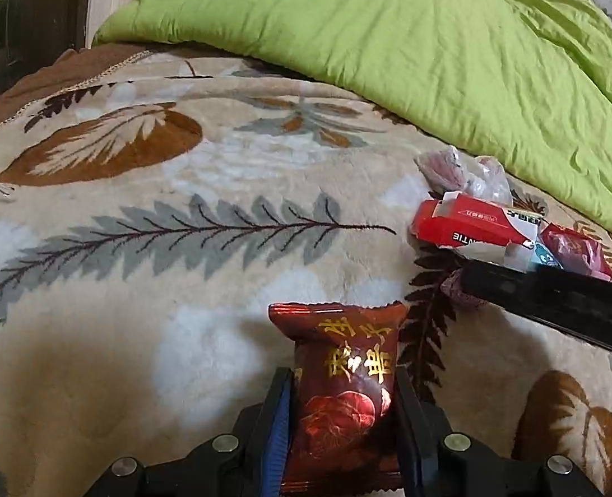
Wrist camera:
Q1. Estimate the true distance between the surface at x=504, y=223 and the leaf-patterned blanket at x=120, y=307.
(a) 32.7 cm (b) 69.7 cm (c) 22.4 cm (d) 47.8 cm
A1. c

Q2. The leaf-patterned blanket at x=120, y=307 is how far from the camera?
(a) 7.3 cm (b) 13.4 cm
A2. b

Q3. Which is farther away in this picture, the surface at x=243, y=175 or the dark red snack packet at x=344, y=363?
(a) the surface at x=243, y=175 (b) the dark red snack packet at x=344, y=363
A3. a

Q4. Nearer to camera: the surface at x=201, y=432, or the green quilt at x=428, y=27?
(a) the green quilt at x=428, y=27 (b) the surface at x=201, y=432
A4. b

Q5. Quick check: how far is the dark red snack packet at x=344, y=363 from the green quilt at x=428, y=27?
(a) 27.2 cm (b) 48.3 cm
A5. b

Q6. Compute the depth of the surface at x=362, y=71 in camera coordinates.
(a) 39.2 cm (b) 85.6 cm (c) 18.0 cm
A6. a

Q7. Estimate depth: the surface at x=504, y=223.
(a) 19.9 cm (b) 7.0 cm (c) 9.9 cm (d) 14.0 cm
A7. a

Q8. The surface at x=201, y=432 from the surface at x=362, y=71, distance?
(a) 42.1 cm (b) 19.7 cm (c) 192.9 cm (d) 90.1 cm
A8. a

